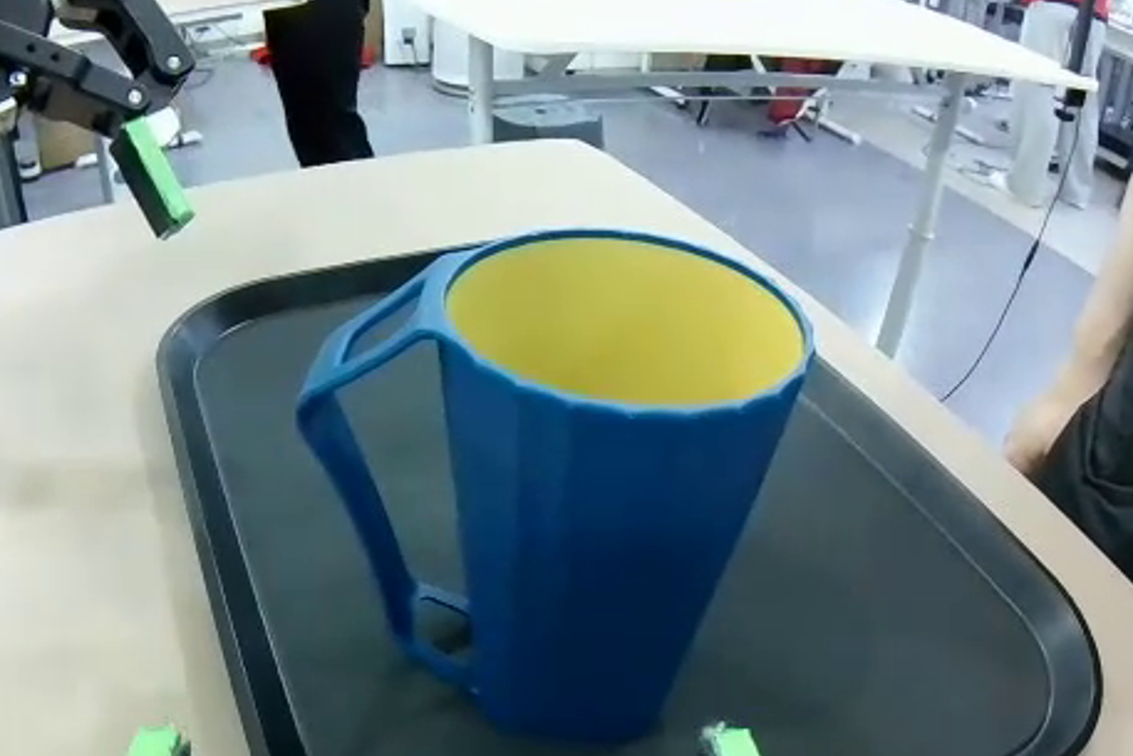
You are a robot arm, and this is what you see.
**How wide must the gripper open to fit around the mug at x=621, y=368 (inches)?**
Approx. 3.9 in

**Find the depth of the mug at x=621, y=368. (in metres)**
Approx. 0.221 m

